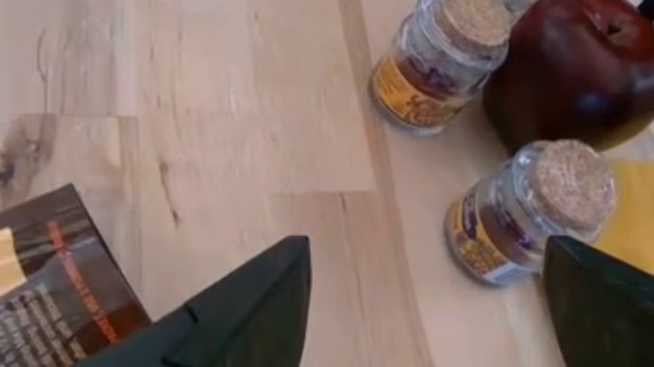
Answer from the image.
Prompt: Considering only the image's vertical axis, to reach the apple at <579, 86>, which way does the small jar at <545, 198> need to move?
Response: Up

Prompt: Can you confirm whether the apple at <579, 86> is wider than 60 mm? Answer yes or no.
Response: Yes

